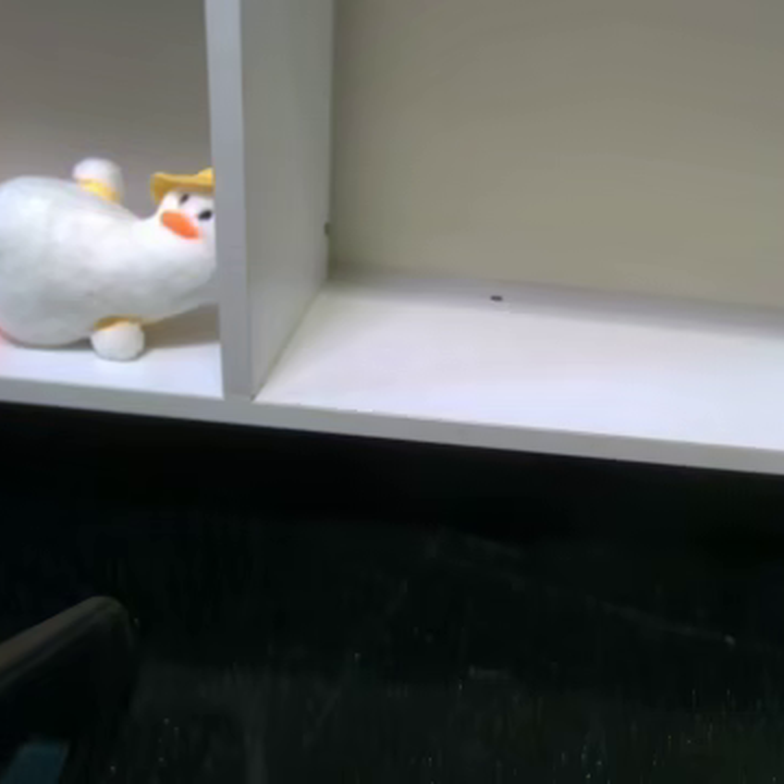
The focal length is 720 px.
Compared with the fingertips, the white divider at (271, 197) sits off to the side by 9.0 cm left.
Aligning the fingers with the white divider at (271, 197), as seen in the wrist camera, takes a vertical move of 0.9 cm up.
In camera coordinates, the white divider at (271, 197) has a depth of 30.2 cm.
